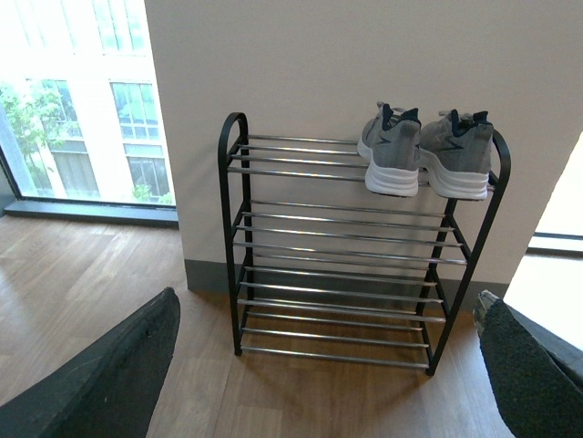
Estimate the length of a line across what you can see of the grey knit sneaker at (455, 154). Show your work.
Physical size ≈ 12.6 cm
Edge pixels: (452, 197), (458, 114)
Size in pixels = √((458 - 452)² + (197 - 114)²) = 83 px
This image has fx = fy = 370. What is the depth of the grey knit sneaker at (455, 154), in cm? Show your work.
Depth = focal length × physical size / size in pixels = 370 × 12.6 / 83 = 56.2 cm
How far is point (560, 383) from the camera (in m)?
0.070
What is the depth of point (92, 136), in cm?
137.5
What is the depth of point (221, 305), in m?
1.002
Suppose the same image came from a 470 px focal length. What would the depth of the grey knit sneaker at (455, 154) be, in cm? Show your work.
Depth = focal length × physical size / size in pixels = 470 × 12.6 / 83 = 71.3 cm
